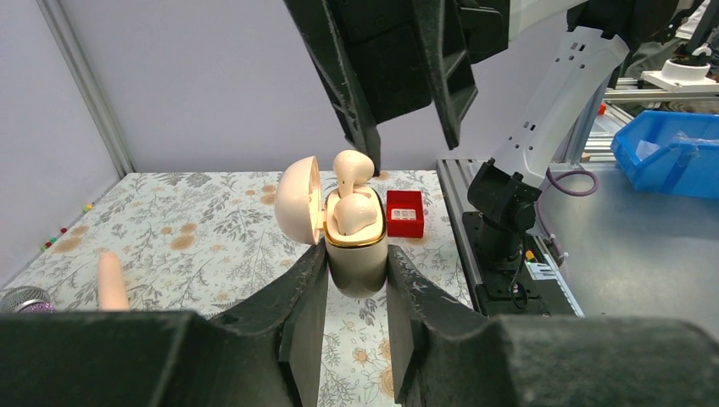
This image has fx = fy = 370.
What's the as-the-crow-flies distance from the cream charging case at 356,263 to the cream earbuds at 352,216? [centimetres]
Between the cream charging case at 356,263 and the cream earbuds at 352,216, the distance is 1.6 cm.
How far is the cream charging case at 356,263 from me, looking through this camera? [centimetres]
Relative to the camera, the cream charging case at 356,263 sits at a depth of 12.5 cm.
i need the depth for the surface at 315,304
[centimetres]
The distance from the camera to the surface at 315,304 is 10.1 cm.
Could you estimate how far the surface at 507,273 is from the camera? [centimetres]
Along the camera's viewing axis, the surface at 507,273 is 53.7 cm out.
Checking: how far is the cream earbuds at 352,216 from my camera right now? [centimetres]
The cream earbuds at 352,216 appears at a camera distance of 12.5 cm.
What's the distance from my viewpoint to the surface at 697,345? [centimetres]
From where the picture was taken, the surface at 697,345 is about 3.2 cm away.
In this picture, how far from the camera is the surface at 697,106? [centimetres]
Relative to the camera, the surface at 697,106 sits at a depth of 112.1 cm.
